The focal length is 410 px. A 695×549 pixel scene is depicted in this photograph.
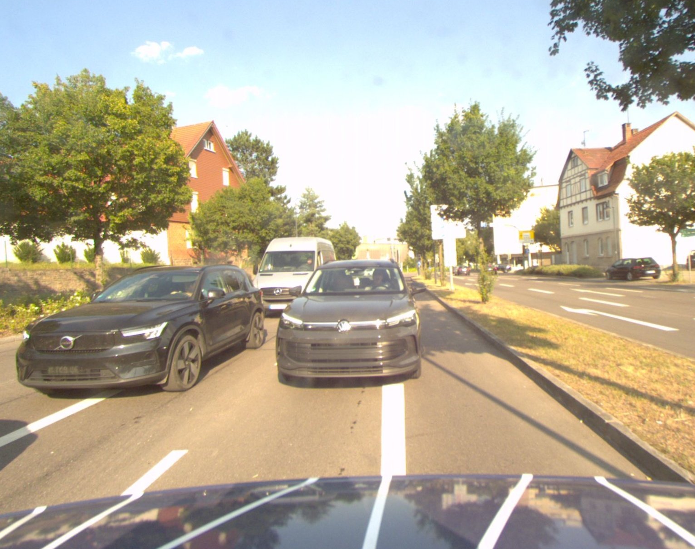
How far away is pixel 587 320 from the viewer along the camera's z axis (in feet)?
34.0

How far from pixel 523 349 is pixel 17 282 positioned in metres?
23.3

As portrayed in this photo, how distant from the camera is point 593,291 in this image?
1884cm

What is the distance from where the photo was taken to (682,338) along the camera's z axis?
746 centimetres

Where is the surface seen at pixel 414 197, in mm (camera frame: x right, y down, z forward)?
(3949, -4354, 23051)

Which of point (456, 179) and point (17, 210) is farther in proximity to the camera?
point (17, 210)

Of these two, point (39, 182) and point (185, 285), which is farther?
point (39, 182)

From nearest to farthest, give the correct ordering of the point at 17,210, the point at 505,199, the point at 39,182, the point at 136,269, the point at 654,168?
the point at 505,199 < the point at 39,182 < the point at 17,210 < the point at 654,168 < the point at 136,269

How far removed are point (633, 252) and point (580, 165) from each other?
34.1 feet

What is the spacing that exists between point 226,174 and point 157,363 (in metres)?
37.6

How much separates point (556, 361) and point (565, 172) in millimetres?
40057

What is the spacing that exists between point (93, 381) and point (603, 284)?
26364mm

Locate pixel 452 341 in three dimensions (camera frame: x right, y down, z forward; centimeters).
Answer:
(226, 140, 858)

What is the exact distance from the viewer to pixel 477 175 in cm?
1153

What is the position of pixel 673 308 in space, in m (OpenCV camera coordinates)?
(10.08, 1.05, 11.79)

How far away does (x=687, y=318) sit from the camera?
977 cm

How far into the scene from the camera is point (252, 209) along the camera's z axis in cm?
2494

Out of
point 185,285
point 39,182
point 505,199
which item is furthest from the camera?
point 39,182

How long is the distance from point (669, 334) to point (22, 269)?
85.9 ft

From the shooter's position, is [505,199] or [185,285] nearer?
[185,285]

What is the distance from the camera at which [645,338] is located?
767 cm

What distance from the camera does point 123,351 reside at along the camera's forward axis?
194 inches

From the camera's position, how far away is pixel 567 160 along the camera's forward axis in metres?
38.2
